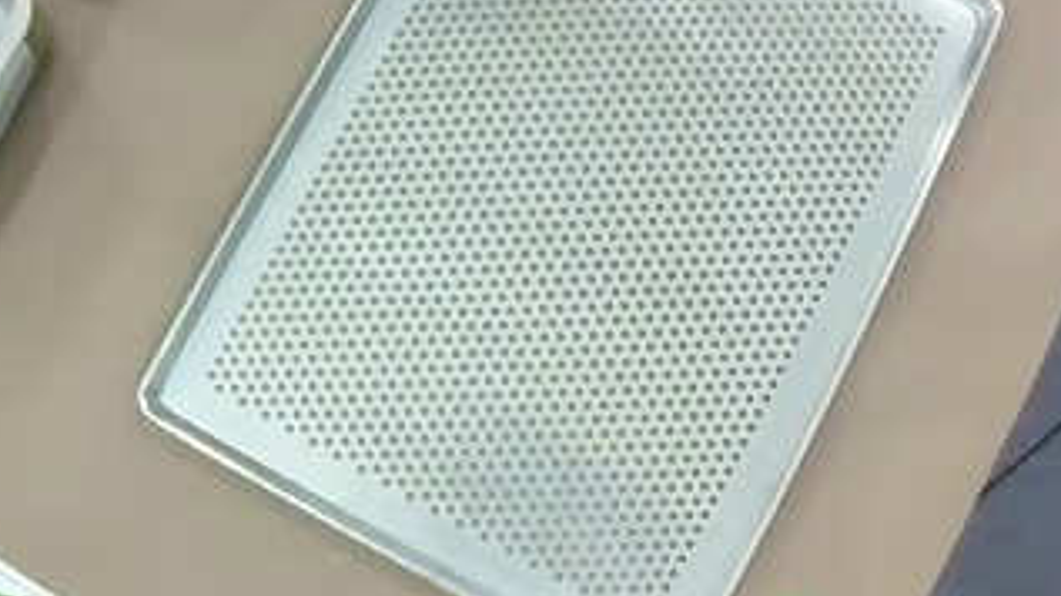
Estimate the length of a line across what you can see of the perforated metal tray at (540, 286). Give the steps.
True span ≈ 30.8 cm
Opposite edges: (315, 74), (847, 357)
Apparent span = √((847 − 315)² + (357 − 74)²) = 603 px
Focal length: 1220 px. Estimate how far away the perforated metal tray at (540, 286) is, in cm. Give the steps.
Depth = focal length × true span ÷ apparent span = 1220 × 30.8 ÷ 603 = 62.3 cm
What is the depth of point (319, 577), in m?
0.598
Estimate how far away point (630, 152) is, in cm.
60.8
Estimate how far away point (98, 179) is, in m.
0.636
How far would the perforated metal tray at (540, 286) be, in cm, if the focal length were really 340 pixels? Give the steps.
Depth = focal length × true span ÷ apparent span = 340 × 30.8 ÷ 603 = 17.4 cm
